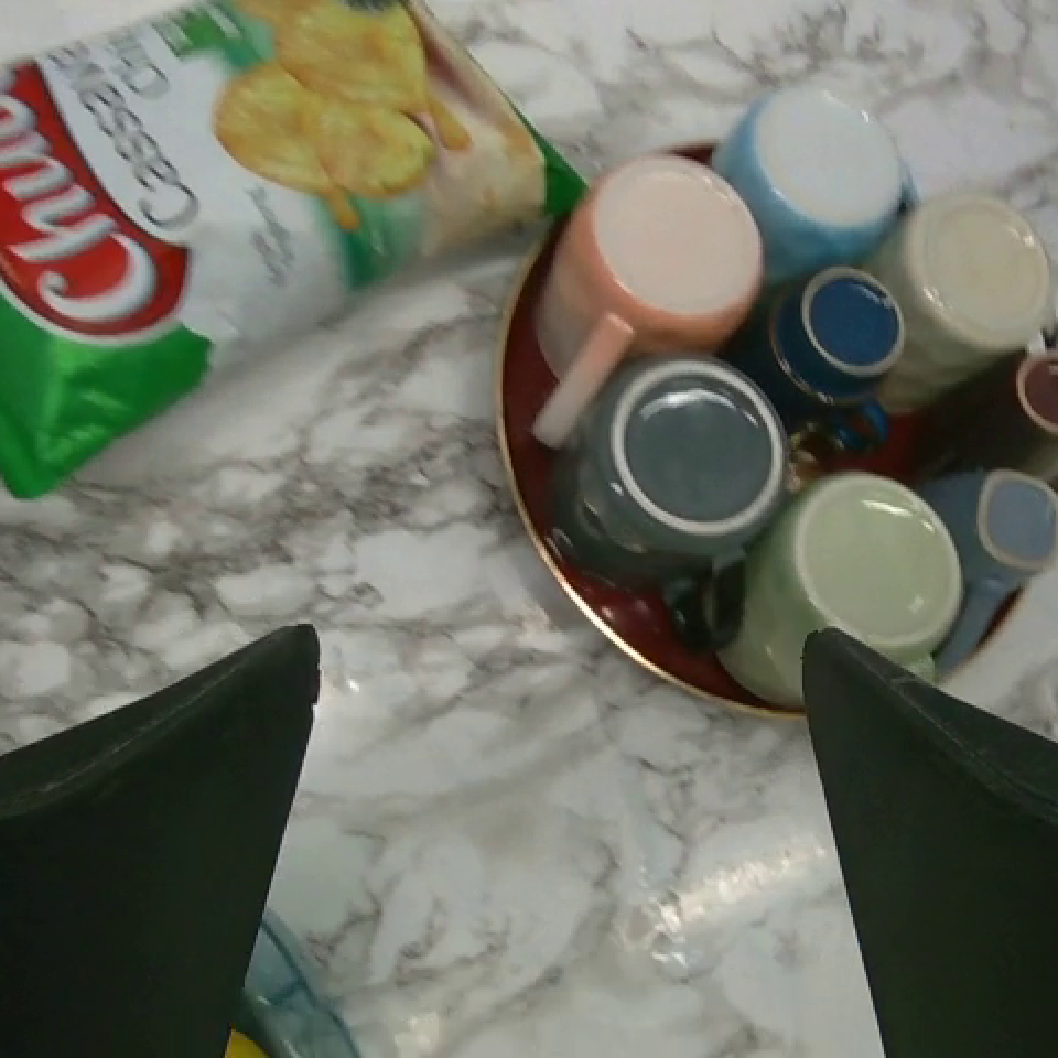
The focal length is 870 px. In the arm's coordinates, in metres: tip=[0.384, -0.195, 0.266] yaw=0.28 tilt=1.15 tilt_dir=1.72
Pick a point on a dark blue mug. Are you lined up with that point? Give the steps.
Dark blue mug: pixel (821, 342)
Where the gripper would land if lowered straight down: (434, 719)
Error right in the picture ~ 0.150 m
Error up in the picture ~ 0.156 m
Picture right, in the arm's axes = (cos(yaw), sin(yaw)) = (cos(0.28), sin(0.28)) = (0.961, 0.276)
Picture up, in the arm's axes = (-sin(yaw), cos(yaw)) = (-0.276, 0.961)
Move = error right * picture right + error up * picture up = 0.150 * (0.961, 0.276) + 0.156 * (-0.276, 0.961) = (0.101, 0.191) m
Target = tip + move = (0.384, -0.195) + (0.101, 0.191) = (0.485, -0.004) m
Length of the move = sqrt(0.101**2 + 0.191**2) = 0.216 m
Lined up (within 0.02 m)? 0.216 >= 0.02, so no
